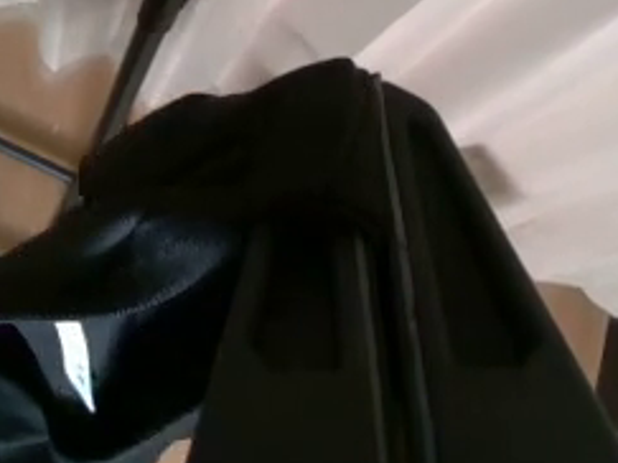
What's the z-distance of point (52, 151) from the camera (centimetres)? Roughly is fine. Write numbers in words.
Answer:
one hundred thirty-one centimetres
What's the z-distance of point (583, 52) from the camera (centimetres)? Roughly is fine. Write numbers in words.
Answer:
ninety centimetres
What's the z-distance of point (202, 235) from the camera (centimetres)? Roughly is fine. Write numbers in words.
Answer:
twelve centimetres
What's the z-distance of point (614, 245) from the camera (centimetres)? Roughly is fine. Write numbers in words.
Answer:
one hundred thirty-five centimetres
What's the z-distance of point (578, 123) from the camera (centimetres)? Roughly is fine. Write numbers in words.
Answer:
one hundred seven centimetres
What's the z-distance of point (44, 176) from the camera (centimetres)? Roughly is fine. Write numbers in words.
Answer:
one hundred thirty centimetres
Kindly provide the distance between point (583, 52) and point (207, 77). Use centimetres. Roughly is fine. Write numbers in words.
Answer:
sixty-three centimetres
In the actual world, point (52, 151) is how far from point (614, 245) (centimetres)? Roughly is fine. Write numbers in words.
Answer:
ninety-one centimetres
